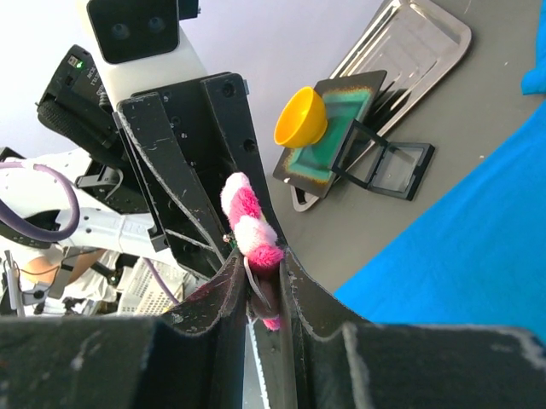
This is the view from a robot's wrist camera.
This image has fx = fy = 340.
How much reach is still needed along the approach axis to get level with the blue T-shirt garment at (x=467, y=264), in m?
0.072m
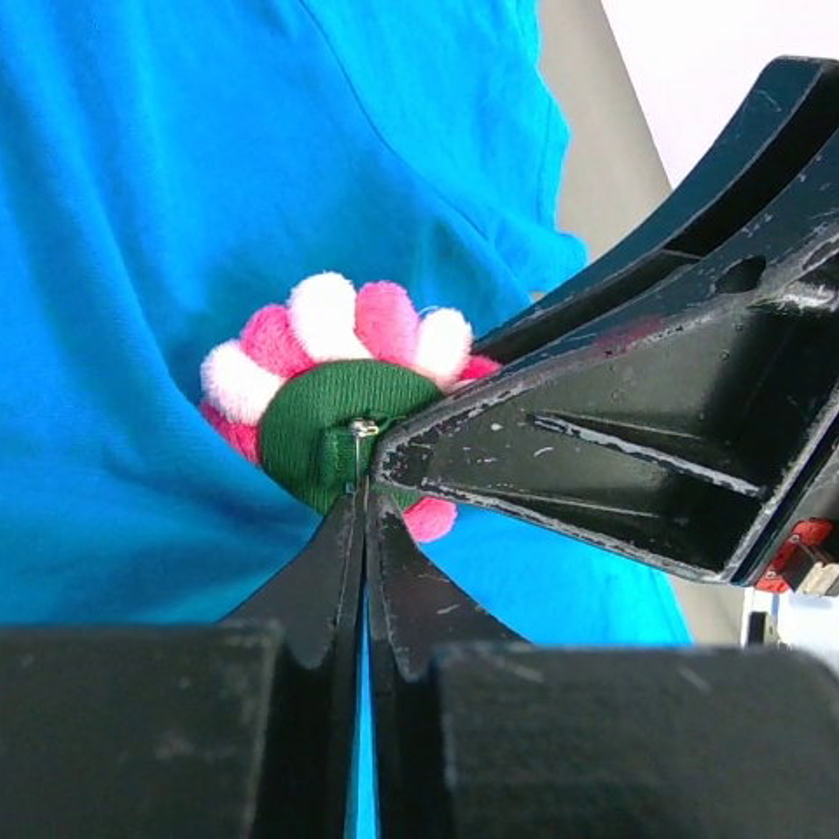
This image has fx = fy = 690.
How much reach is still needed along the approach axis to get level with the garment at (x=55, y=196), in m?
0.035m
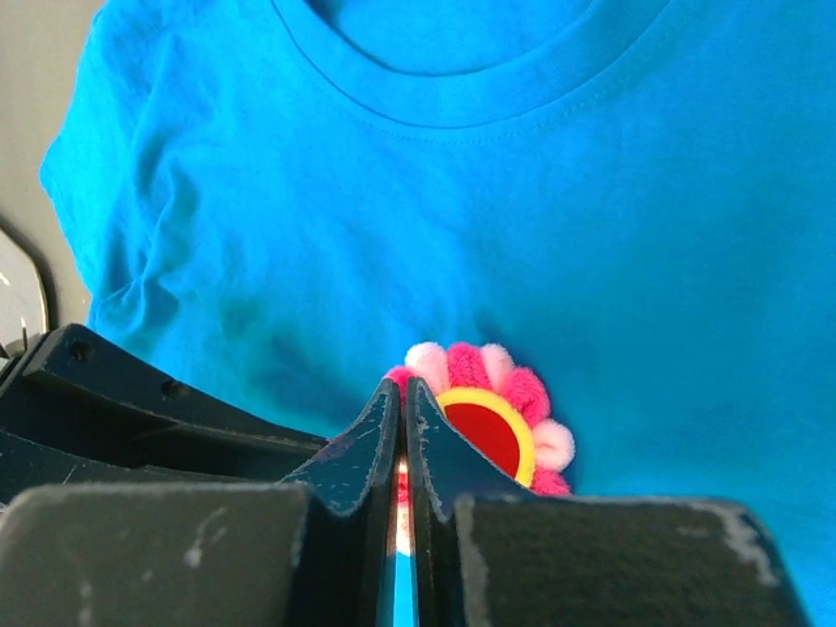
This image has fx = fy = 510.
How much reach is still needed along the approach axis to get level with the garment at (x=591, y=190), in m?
0.035m
